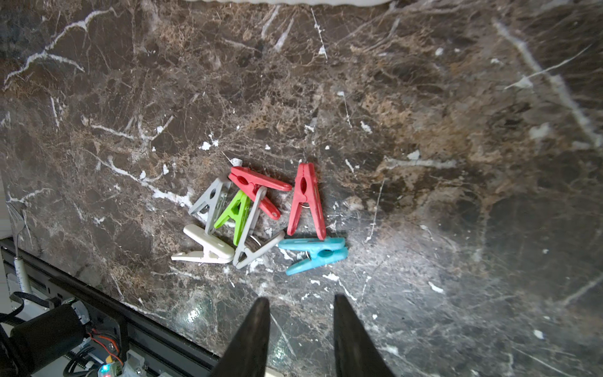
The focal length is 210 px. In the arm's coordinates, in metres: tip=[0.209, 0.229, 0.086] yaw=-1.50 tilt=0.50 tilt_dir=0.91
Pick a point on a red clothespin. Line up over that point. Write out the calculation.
Red clothespin: at (306, 182)
Going straight down, the gripper lands at: (336, 249)
Error right in the picture ≈ -0.023 m
Error up in the picture ≈ 0.045 m
Picture right, in the arm's axes = (cos(yaw), sin(yaw)) = (cos(-1.50), sin(-1.50)) = (0.071, -0.997)
Picture up, in the arm's axes = (-sin(yaw), cos(yaw)) = (0.997, 0.071)
Move = error right × picture right + error up × picture up = -0.023 × (0.071, -0.997) + 0.045 × (0.997, 0.071) = (0.043, 0.026) m
Goal = tip + move = (0.209, 0.229) + (0.043, 0.026) = (0.252, 0.255) m
Distance to move = √(0.043² + 0.026²) = 0.050 m
Lined up before the move (within 0.02 m)? 0.050 ≥ 0.02, so no
